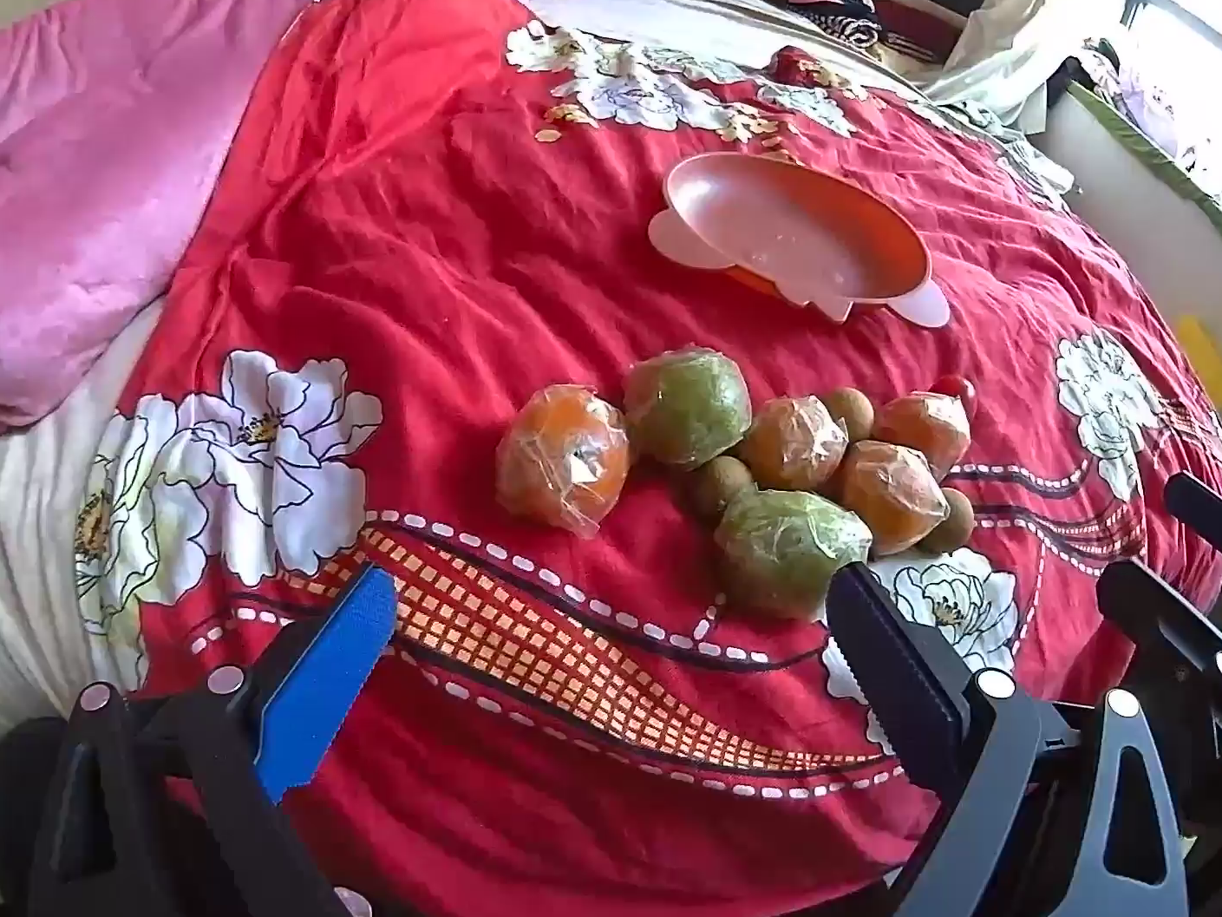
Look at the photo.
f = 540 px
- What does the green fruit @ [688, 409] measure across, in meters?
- approximately 0.041 meters
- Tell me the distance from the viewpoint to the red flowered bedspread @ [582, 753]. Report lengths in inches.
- approximately 5.1 inches
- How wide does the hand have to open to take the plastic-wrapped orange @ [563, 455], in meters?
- approximately 0.038 meters
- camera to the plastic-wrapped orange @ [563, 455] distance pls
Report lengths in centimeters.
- approximately 15.3 centimeters
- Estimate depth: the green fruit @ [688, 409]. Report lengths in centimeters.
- approximately 16.5 centimeters
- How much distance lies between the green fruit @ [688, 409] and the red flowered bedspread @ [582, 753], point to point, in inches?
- approximately 4.3 inches
